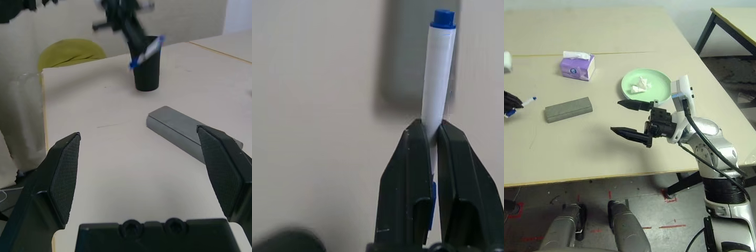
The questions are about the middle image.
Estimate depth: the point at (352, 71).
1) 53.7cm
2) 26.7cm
2
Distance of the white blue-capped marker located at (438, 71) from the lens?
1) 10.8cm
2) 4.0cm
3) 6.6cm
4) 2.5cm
1
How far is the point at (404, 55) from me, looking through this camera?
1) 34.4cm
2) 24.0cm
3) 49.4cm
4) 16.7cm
2
